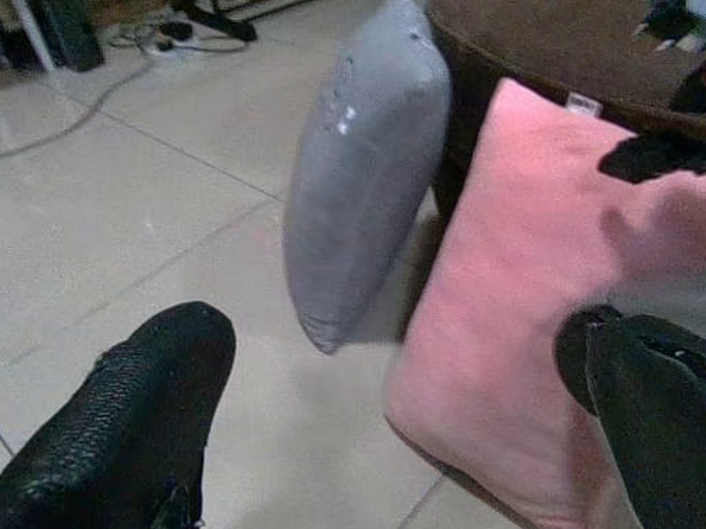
Looking at this photo, is pixel (496, 38) farther from the camera than pixel (652, 194)? Answer yes or no.
=> Yes
Nearer to camera: pixel (702, 450), or pixel (249, 224)?
=> Pixel (702, 450)
Find the depth of pixel (683, 194). [inches]
=> 16.8 inches
What distance is pixel (578, 223) from the camera at, in inches?
=> 18.5 inches
